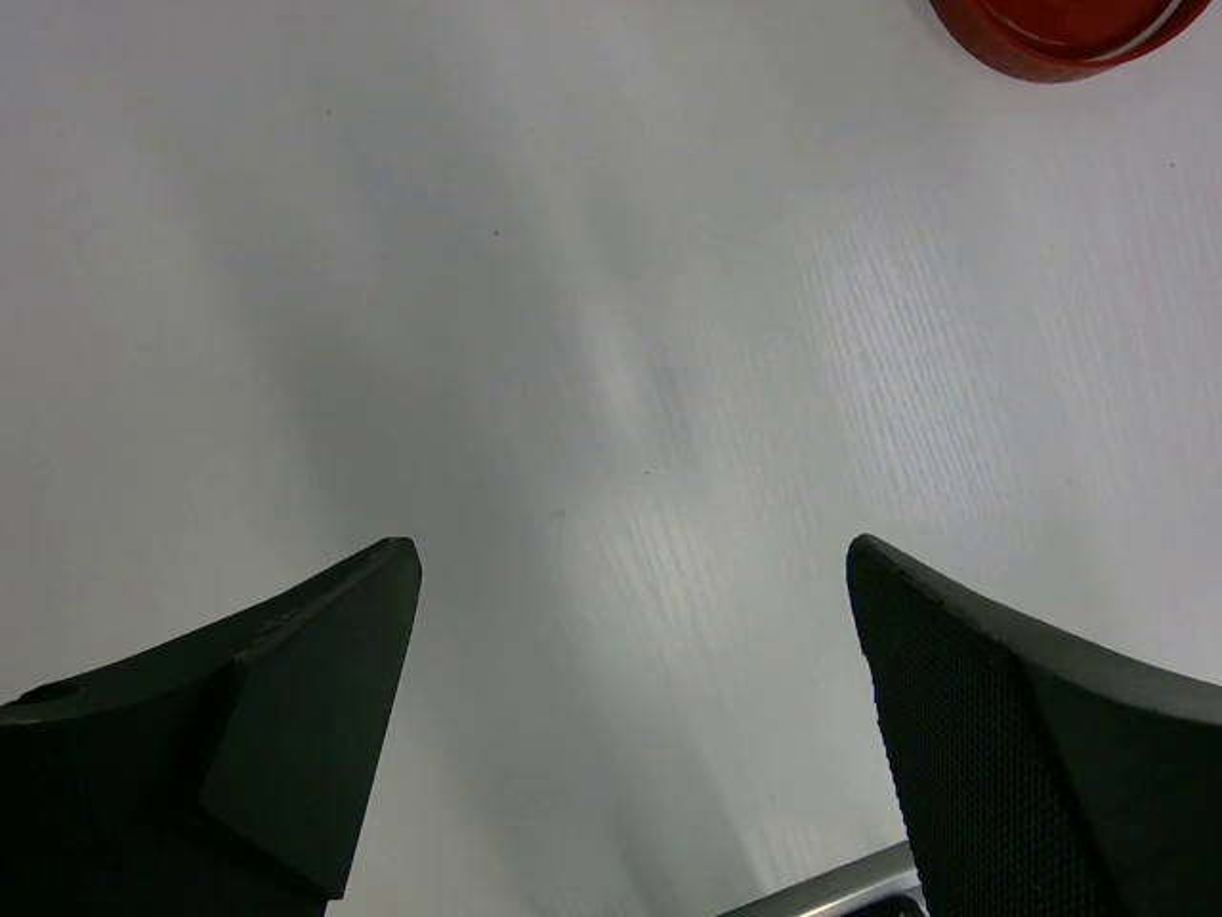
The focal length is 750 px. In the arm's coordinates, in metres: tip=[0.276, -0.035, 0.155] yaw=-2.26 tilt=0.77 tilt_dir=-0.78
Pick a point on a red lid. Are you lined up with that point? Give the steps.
Red lid: pixel (1037, 39)
Going straight down, the gripper lands at: (597, 471)
Error right in the picture ≈ 0.162 m
Error up in the picture ≈ 0.158 m
Picture right, in the arm's axes = (cos(yaw), sin(yaw)) = (cos(-2.26), sin(-2.26)) = (-0.636, -0.772)
Picture up, in the arm's axes = (-sin(yaw), cos(yaw)) = (0.772, -0.636)
Move = error right × picture right + error up × picture up = 0.162 × (-0.636, -0.772) + 0.158 × (0.772, -0.636) = (0.019, -0.226) m
Goal = tip + move = (0.276, -0.035) + (0.019, -0.226) = (0.295, -0.261) m
Length of the move = √(0.019² + (-0.226)²) = 0.227 m
Lined up (within 0.02 m)? 0.227 ≥ 0.02, so no
